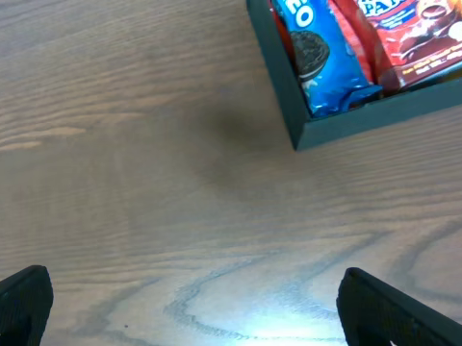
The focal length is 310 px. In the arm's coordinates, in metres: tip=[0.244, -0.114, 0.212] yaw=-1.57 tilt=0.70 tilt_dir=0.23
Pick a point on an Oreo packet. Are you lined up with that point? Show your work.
Oreo packet: at (338, 87)
Where the gripper would land if it went straight down: (234, 256)
Gap right in the picture ≈ 0.085 m
Gap up in the picture ≈ 0.125 m
Picture right, in the arm's axes = (cos(yaw), sin(yaw)) = (cos(-1.57), sin(-1.57)) = (0.001, -1.000)
Picture up, in the arm's axes = (-sin(yaw), cos(yaw)) = (1.000, 0.001)
Move = gap right × picture right + gap up × picture up = 0.085 × (0.001, -1.000) + 0.125 × (1.000, 0.001) = (0.125, -0.085) m
Goal = tip + move = (0.244, -0.114) + (0.125, -0.085) = (0.369, -0.199) m
Distance to move = √(0.125² + (-0.085)²) = 0.151 m
Lined up (within 0.02 m)? 0.151 ≥ 0.02, so no
